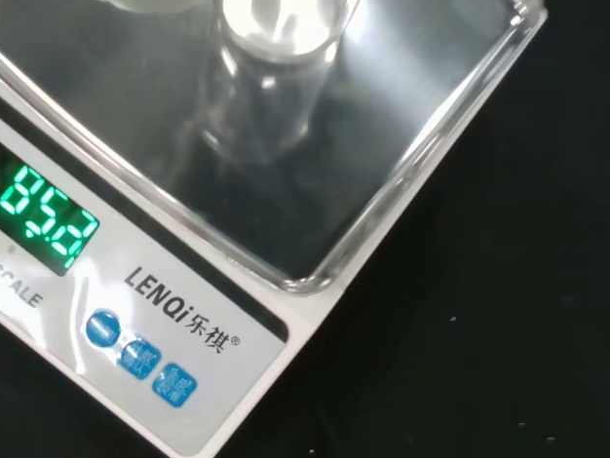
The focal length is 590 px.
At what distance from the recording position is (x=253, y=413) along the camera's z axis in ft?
0.81

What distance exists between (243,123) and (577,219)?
18.9 centimetres

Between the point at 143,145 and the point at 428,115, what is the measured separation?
0.10m

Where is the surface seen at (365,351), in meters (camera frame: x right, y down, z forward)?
(0.027, 0.054, 0.264)

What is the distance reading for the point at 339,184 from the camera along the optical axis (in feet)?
0.67

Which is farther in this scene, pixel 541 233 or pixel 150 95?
pixel 541 233

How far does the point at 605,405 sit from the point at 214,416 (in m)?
0.19

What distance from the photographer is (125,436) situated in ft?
0.77

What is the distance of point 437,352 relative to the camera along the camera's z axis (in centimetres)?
27.1

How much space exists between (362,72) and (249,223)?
0.07m

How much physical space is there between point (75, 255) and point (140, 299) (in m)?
0.03

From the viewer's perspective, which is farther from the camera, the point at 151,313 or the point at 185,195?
the point at 151,313

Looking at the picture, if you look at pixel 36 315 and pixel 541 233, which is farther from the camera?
pixel 541 233

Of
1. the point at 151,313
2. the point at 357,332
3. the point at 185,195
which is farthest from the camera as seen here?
the point at 357,332

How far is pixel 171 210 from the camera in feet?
0.61

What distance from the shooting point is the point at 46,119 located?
0.19m

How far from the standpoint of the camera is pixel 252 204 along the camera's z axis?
195 mm

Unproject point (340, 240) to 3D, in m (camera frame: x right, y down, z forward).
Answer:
(0.012, 0.004, 0.196)

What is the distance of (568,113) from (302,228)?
0.19m

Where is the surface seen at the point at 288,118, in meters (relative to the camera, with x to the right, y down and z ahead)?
(-0.006, -0.038, 0.206)

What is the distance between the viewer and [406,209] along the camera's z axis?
28.4cm

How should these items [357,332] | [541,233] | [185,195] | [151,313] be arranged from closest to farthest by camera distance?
1. [185,195]
2. [151,313]
3. [357,332]
4. [541,233]

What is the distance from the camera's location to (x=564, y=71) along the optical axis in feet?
1.05
